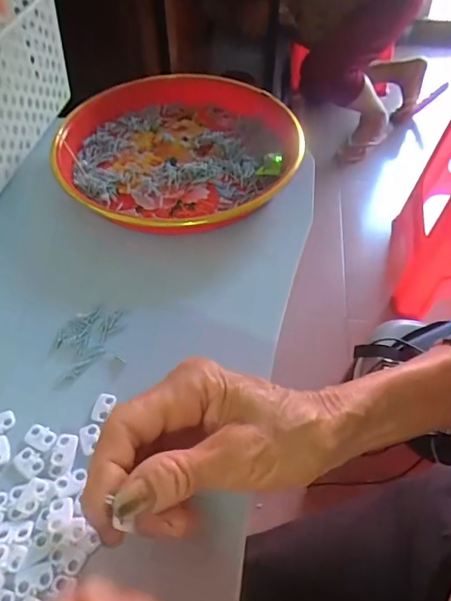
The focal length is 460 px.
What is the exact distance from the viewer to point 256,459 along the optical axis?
0.200 m

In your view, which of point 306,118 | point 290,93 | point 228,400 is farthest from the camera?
point 290,93

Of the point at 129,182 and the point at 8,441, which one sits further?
the point at 129,182

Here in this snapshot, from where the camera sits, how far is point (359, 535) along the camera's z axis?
14.75 inches

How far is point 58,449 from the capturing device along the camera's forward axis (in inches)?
10.55

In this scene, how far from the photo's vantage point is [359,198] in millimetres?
1907

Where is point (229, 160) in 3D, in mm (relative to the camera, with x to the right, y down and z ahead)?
(4, -131, 432)

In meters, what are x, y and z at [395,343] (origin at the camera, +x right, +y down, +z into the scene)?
(0.288, 0.072, 0.780)

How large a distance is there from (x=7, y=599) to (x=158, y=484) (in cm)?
10.9

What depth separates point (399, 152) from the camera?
1920mm

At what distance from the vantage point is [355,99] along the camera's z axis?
5.136 feet

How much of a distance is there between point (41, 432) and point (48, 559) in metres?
0.071

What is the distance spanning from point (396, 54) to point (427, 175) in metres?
1.132

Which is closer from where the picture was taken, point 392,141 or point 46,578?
point 46,578

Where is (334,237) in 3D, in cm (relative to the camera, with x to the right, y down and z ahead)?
(47.2, -27.5, 200.4)

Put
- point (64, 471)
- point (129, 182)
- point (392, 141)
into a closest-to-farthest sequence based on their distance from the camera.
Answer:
point (64, 471)
point (129, 182)
point (392, 141)

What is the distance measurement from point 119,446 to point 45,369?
0.422ft

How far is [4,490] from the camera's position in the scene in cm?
25.6

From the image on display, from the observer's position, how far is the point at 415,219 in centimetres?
136.7

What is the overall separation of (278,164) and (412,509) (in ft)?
1.025

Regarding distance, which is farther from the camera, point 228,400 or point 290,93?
point 290,93

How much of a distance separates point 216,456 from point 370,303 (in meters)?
2.187

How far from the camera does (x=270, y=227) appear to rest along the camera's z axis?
46.9cm
